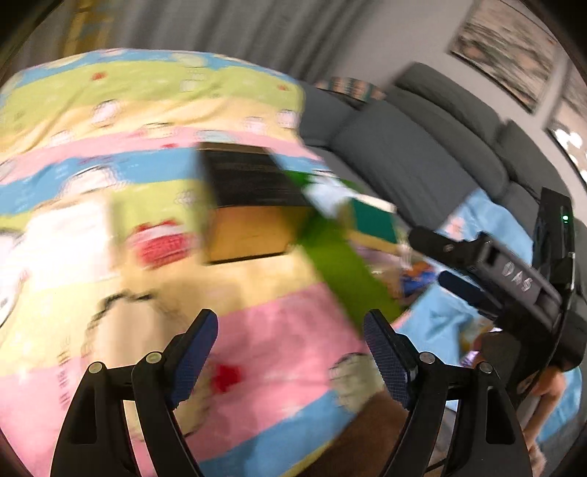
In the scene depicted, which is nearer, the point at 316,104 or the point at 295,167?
the point at 295,167

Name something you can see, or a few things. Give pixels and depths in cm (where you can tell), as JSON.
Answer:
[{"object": "striped cushion", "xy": [352, 87], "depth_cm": 86.4}, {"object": "grey sofa", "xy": [414, 161], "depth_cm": 68.7}, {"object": "pale grey wall", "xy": [367, 48]}]

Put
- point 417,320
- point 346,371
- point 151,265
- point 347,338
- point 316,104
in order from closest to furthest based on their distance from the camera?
point 151,265
point 346,371
point 347,338
point 417,320
point 316,104

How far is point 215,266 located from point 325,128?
0.801 meters

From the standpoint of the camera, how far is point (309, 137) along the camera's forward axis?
802 mm

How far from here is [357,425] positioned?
188mm

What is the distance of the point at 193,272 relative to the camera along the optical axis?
0.795 feet

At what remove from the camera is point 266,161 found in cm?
29.2

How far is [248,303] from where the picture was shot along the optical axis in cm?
24.7

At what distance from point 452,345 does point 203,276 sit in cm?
53.0

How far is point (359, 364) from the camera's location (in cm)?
24.4

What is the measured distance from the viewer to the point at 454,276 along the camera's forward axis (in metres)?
0.192

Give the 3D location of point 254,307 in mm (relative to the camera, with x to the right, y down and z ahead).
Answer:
(-42, 63, 246)

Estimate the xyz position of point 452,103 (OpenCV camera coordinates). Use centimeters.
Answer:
(70.6, -64.7, 64.2)

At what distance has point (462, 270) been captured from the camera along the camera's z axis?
102 millimetres

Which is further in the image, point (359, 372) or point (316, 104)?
point (316, 104)

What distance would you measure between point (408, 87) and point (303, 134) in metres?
0.600

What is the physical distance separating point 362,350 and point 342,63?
1.602m
